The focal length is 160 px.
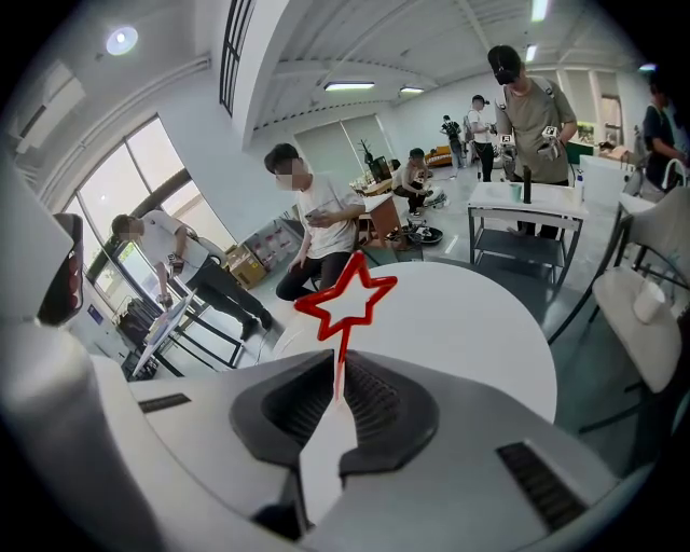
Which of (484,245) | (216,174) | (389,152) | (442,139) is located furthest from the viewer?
(389,152)

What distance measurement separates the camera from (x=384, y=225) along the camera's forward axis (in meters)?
1.693

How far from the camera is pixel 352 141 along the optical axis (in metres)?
4.158

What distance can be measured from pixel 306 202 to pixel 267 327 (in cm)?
150.7

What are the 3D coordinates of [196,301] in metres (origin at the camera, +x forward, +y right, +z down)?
(3.036, -3.422, 0.695)

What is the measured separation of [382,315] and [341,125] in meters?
5.616

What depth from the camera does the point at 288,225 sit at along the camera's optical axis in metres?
1.525

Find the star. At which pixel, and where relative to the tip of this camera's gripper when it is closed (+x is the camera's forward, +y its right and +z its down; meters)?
(347, 304), offset (0.286, 0.020, 0.027)

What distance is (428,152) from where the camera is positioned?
4608 mm

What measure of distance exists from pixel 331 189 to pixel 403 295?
866mm

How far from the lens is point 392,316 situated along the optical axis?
32.0 centimetres

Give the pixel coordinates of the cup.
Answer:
[648, 304]

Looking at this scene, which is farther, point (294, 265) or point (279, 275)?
point (279, 275)

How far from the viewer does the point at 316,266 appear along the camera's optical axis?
113.7 cm

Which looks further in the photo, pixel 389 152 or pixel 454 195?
pixel 389 152

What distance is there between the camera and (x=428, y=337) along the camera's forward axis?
259 mm

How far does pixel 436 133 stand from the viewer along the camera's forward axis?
12.584 ft

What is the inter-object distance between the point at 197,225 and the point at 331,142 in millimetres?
4048

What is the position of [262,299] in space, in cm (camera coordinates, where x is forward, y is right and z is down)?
(239.7, -126.1, 43.2)
